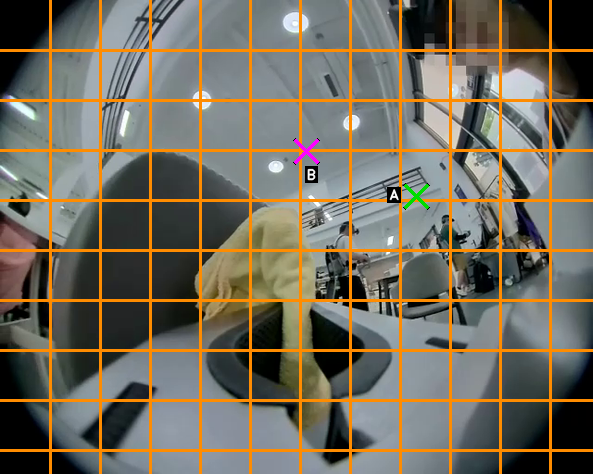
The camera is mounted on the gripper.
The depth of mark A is 3.26 meters.
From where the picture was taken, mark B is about 5.44 meters away.
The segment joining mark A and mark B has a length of 4.49 meters.
